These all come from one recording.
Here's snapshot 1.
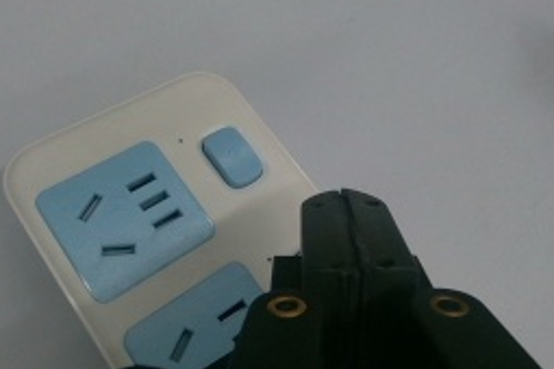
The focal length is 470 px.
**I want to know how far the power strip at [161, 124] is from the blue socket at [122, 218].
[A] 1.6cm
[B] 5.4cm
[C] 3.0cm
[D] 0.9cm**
C

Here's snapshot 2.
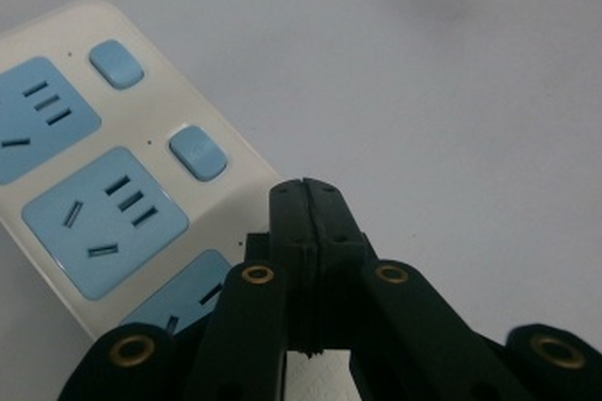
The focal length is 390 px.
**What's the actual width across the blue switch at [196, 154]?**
1.2cm

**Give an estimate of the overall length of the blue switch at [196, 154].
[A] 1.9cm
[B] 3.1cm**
A

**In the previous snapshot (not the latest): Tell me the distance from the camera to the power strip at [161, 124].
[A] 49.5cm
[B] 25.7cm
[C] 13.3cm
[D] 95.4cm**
C

